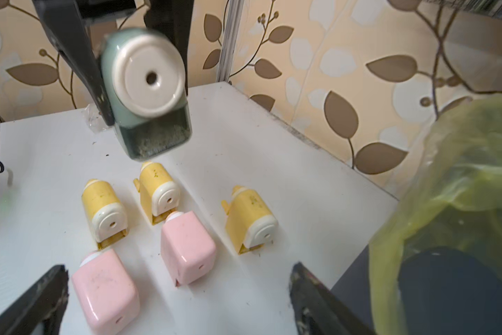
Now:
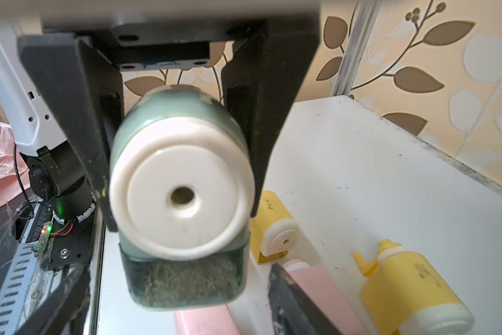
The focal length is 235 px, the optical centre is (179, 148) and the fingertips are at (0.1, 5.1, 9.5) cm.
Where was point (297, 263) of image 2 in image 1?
[176, 213]
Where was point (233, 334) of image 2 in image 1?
[122, 275]
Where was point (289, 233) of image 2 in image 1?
[171, 193]
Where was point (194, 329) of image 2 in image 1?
[90, 282]
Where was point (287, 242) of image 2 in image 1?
[170, 200]
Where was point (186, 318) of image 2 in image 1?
[82, 276]
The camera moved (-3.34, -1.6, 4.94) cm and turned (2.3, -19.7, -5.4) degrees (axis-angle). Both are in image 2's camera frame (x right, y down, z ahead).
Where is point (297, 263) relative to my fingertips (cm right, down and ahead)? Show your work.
Same point in image 1: (176, 213)
Lens distortion: small
Without the rotation = (176, 213) rotated by (-2.3, 19.7, 5.4) degrees = (253, 230)
Shift in x = 253 - 297 = -44 px
Pixels from centre = 253 - 179 = 74 px
Depth = (focal length * move right - pixels from centre * move ahead) / shift = (235 * (-3.34) - 74 * 4.94) / (-44) = (-784.9 - 365.56) / (-44) = -1150.46 / (-44) = 26.1 cm
Right of the camera: about 13.2 cm
Down from the camera: about 11.9 cm
From the fingertips = (right, down, depth) - fingertips = (13.2, 11.9, 26.1) - (0.1, 5.1, 9.5) = (13.1, 6.8, 16.6) cm
Between the fingers? no
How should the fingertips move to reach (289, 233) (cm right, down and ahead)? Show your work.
Same point in image 1: (171, 193)
Lens distortion: small
Without the rotation = (171, 193) rotated by (-2.3, 19.7, 5.4) degrees = (249, 208)
Shift in x = 249 - 289 = -40 px
Pixels from centre = 249 - 179 = 70 px
Depth = (focal length * move right - pixels from centre * move ahead) / shift = (235 * (-3.34) - 70 * 4.94) / (-40) = (-784.9 - 345.8) / (-40) = -1130.7 / (-40) = 28.3 cm
Right of the camera: about 13.2 cm
Down from the camera: about 9.6 cm
From the fingertips = (right, down, depth) - fingertips = (13.2, 9.6, 28.3) - (0.1, 5.1, 9.5) = (13.1, 4.5, 18.8) cm
Between the fingers? no
